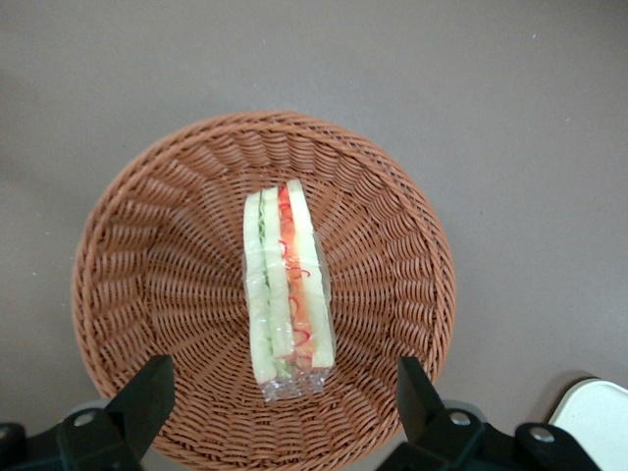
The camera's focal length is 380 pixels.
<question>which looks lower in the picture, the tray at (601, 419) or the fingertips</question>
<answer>In the picture, the tray at (601, 419) appears lower than the fingertips.</answer>
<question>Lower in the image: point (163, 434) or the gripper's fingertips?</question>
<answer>Point (163, 434) is lower in the image.</answer>
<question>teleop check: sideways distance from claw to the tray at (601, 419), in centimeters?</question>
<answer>29.1 cm right, roughly.</answer>
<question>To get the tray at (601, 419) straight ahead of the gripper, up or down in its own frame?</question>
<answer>Move the gripper down.</answer>
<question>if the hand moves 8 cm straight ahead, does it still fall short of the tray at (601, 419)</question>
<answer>yes</answer>
